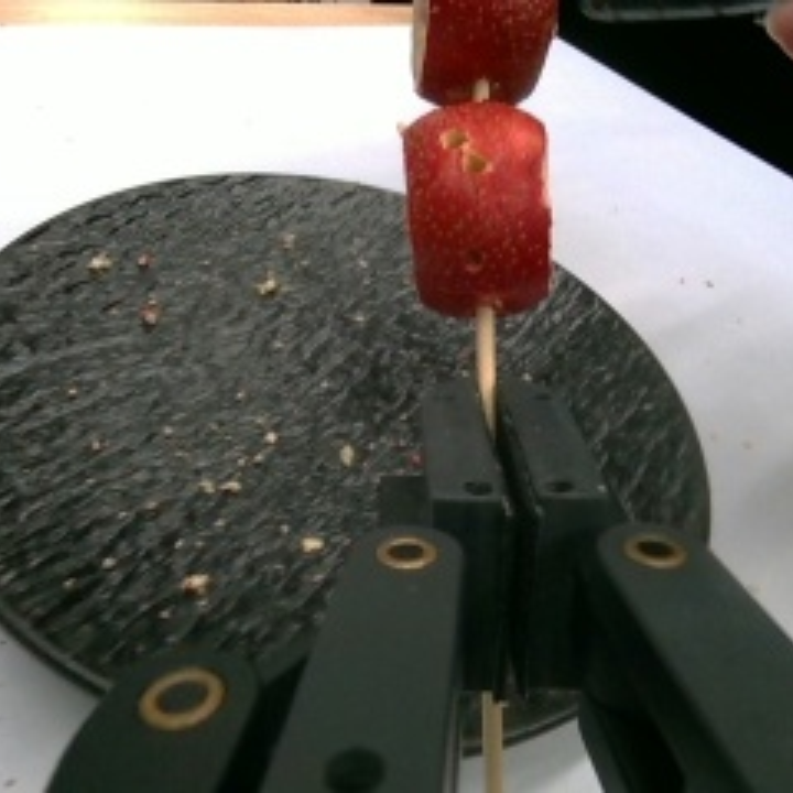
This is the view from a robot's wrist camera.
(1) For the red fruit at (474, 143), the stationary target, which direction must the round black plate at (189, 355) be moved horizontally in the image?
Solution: Right.
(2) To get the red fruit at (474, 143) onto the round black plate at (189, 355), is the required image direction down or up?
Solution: Down.
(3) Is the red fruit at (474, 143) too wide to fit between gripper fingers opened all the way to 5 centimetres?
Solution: No.
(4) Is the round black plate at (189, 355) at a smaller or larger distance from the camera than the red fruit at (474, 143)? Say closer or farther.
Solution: Farther.
